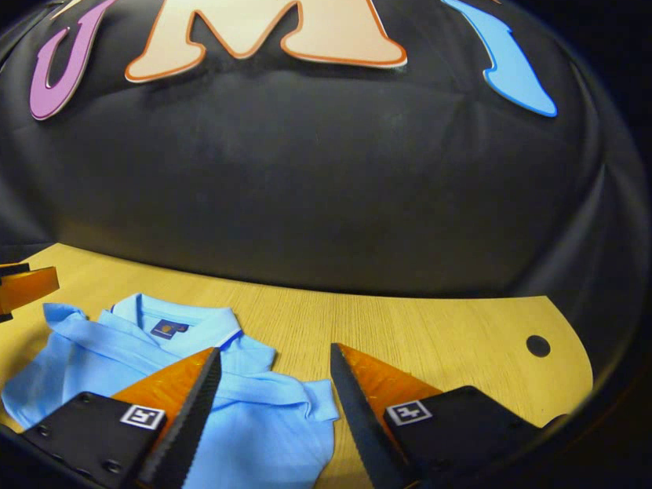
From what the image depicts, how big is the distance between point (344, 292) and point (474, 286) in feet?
0.748

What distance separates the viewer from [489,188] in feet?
0.957

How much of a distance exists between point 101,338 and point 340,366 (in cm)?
26.5

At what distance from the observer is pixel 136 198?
0.285 meters

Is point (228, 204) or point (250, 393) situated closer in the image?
point (250, 393)

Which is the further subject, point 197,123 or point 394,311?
point 394,311

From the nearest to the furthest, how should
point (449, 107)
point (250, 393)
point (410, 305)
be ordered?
point (250, 393) < point (449, 107) < point (410, 305)

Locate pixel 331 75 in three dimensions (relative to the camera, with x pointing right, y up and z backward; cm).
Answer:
(1.8, 21.9, -23.0)

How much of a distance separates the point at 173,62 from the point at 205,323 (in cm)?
38.4

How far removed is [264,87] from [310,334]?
0.332 m

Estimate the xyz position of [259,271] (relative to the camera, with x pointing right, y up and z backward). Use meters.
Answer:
(-0.096, -0.046, -0.354)

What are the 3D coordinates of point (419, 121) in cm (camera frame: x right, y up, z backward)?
(12.0, 16.4, -25.6)

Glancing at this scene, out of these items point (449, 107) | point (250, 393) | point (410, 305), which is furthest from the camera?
point (410, 305)

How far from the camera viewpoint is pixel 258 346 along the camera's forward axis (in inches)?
9.68

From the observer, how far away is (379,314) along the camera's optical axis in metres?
0.324

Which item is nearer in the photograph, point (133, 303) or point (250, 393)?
point (250, 393)

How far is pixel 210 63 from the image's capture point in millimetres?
207

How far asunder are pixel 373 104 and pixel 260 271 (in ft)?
0.967

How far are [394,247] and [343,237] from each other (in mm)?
72

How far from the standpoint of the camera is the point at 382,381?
0.328ft

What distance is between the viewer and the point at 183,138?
25.3cm

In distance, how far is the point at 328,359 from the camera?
240 mm

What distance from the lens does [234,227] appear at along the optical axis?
0.317 meters
